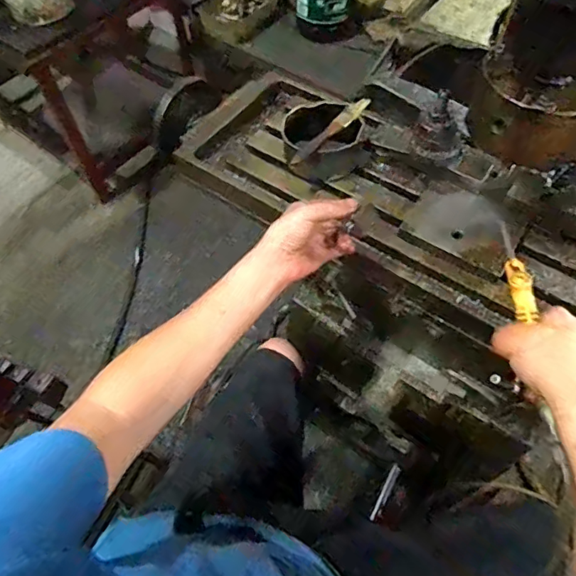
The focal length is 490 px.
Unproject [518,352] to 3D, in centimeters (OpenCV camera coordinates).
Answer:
(19.9, 5.3, 43.5)

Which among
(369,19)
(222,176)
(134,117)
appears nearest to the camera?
(222,176)

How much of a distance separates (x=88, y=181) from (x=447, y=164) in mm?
1557

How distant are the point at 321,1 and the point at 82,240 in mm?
1156

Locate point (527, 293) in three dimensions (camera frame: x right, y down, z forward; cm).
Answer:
(22.9, 0.2, 47.3)

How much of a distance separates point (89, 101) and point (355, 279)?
167.3 centimetres

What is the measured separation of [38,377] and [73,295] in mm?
1065

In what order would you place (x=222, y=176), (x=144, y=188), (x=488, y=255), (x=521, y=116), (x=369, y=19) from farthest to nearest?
1. (x=144, y=188)
2. (x=369, y=19)
3. (x=222, y=176)
4. (x=488, y=255)
5. (x=521, y=116)

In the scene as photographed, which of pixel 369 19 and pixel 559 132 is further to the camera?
pixel 369 19

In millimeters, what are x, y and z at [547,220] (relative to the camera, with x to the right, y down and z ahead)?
(317, -85, 593)

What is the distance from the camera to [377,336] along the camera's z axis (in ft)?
2.401

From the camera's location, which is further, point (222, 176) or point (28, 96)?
point (28, 96)

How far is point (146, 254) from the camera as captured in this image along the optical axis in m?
1.666

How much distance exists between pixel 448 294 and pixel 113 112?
1852 millimetres

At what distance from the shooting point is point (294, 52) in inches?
65.21

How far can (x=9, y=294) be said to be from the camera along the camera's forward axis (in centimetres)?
167.0

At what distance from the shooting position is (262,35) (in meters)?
1.626

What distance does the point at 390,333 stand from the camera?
2.373 ft

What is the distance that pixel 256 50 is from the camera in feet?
5.364

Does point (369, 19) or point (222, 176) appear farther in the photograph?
point (369, 19)

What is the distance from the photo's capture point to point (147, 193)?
179.4 centimetres

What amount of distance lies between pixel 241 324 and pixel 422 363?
0.348 m

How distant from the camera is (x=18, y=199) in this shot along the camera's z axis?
178.2 centimetres
